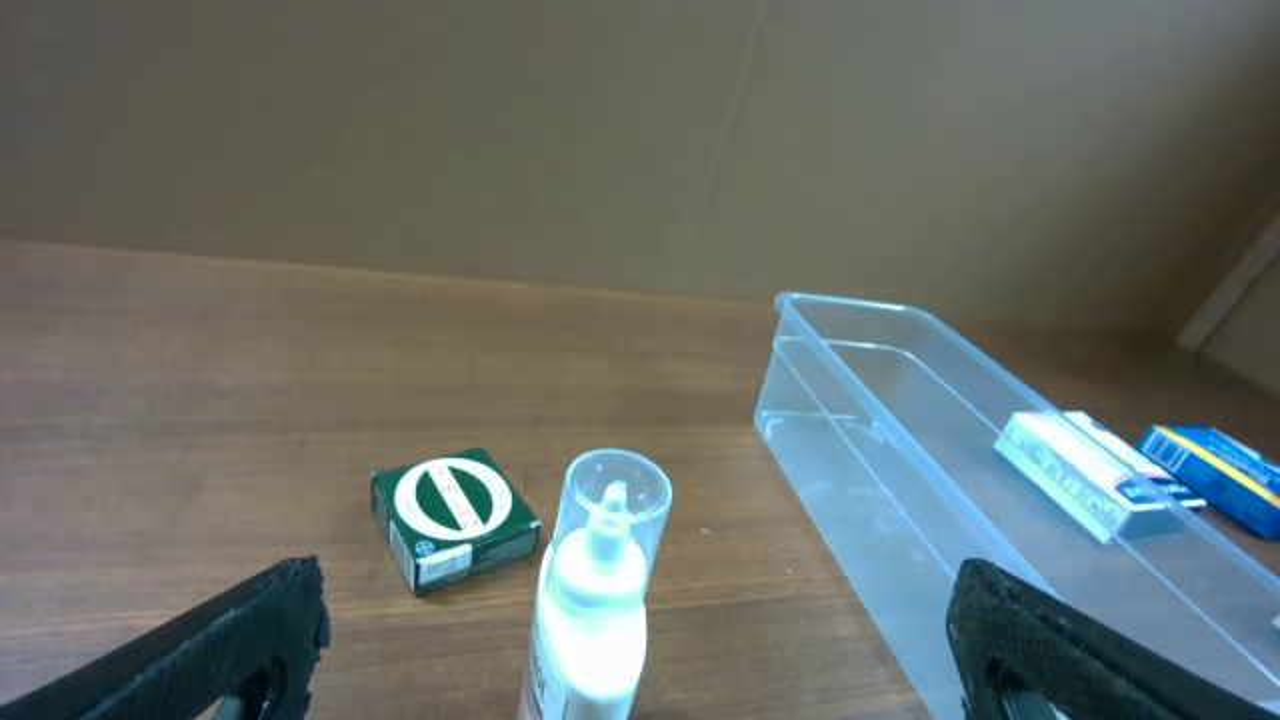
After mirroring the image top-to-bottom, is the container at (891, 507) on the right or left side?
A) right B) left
A)
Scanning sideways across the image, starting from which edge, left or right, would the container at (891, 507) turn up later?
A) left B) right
A)
